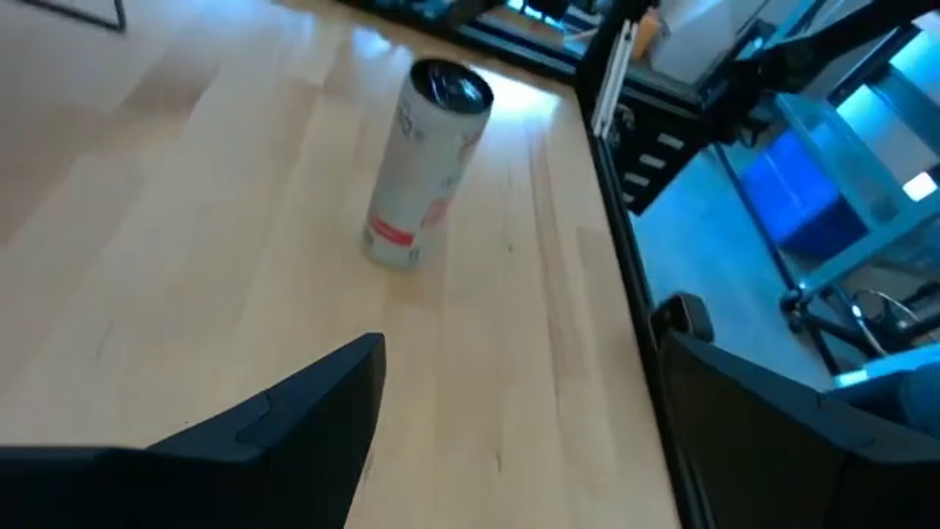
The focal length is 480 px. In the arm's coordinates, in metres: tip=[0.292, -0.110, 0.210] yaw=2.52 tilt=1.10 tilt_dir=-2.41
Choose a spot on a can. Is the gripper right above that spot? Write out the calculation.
Can: at (428, 163)
Where the gripper would land: below the picture
Offset right in the picture ≈ -0.002 m
Offset up in the picture ≈ 0.192 m
Picture right, in the arm's axes = (cos(yaw), sin(yaw)) = (cos(2.52), sin(2.52)) = (-0.813, 0.582)
Picture up, in the arm's axes = (-sin(yaw), cos(yaw)) = (-0.582, -0.813)
Move = offset right × picture right + offset up × picture up = -0.002 × (-0.813, 0.582) + 0.192 × (-0.582, -0.813) = (-0.110, -0.157) m
New position = tip + move = (0.292, -0.110) + (-0.110, -0.157) = (0.182, -0.267) m
Distance to move = √((-0.110)² + (-0.157)²) = 0.192 m
Lined up (within 0.02 m)? 0.192 ≥ 0.02, so no
